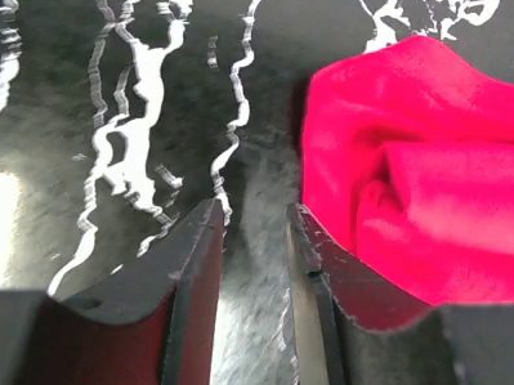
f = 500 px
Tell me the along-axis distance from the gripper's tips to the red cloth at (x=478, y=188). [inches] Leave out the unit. 1.2
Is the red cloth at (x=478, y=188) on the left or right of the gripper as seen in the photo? right
